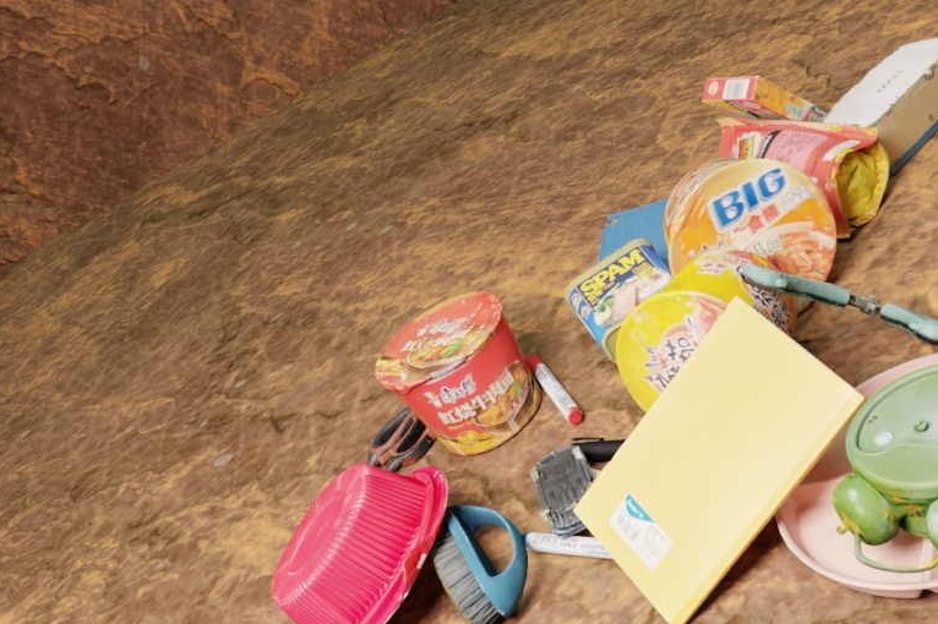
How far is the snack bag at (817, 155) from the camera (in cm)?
112.1
